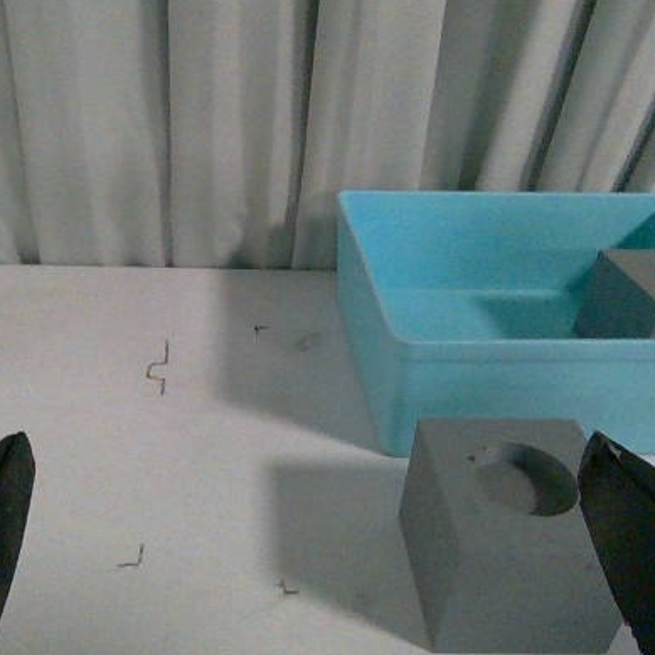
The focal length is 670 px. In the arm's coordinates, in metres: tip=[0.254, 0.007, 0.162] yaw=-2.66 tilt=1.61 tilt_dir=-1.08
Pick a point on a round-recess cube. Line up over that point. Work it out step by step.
Round-recess cube: pixel (509, 554)
Spot straight below the gripper: below the picture
Offset right in the picture ~ 0.122 m
Offset up in the picture ~ 0.132 m
Picture right, in the arm's axes = (cos(yaw), sin(yaw)) = (cos(-2.66), sin(-2.66)) = (-0.886, -0.463)
Picture up, in the arm's axes = (-sin(yaw), cos(yaw)) = (0.463, -0.886)
Move = offset right * picture right + offset up * picture up = 0.122 * (-0.886, -0.463) + 0.132 * (0.463, -0.886) = (-0.047, -0.173) m
New position = tip + move = (0.254, 0.007) + (-0.047, -0.173) = (0.207, -0.166) m
Length of the move = sqrt((-0.047)**2 + (-0.173)**2) = 0.179 m
Already lined up (within 0.02 m)? 0.179 >= 0.02, so no
